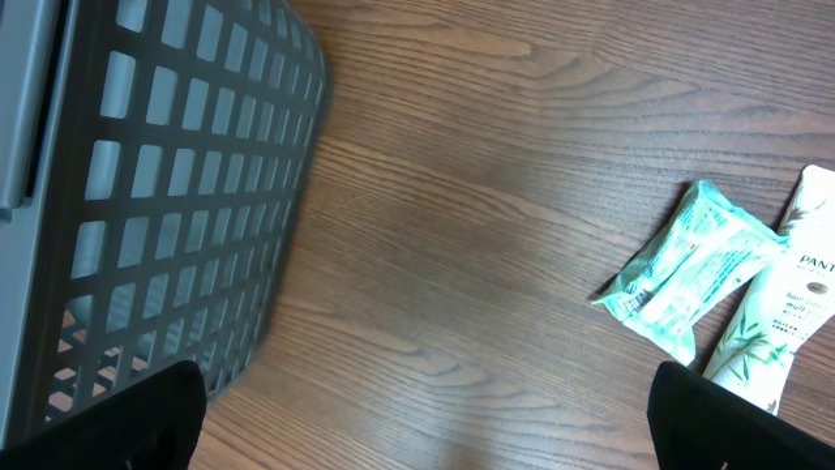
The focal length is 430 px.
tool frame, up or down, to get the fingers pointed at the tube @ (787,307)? down
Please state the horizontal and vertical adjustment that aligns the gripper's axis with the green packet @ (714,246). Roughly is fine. right 218 mm; down 70 mm
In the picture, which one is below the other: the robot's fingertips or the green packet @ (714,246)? the robot's fingertips
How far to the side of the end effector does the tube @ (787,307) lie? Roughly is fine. right 275 mm
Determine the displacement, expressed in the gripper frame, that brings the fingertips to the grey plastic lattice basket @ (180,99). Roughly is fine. left 116 mm; up 42 mm; forward 142 mm
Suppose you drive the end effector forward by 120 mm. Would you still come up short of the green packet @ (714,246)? yep
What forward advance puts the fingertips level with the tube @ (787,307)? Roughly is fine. 187 mm
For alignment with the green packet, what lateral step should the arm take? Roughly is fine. right 218 mm
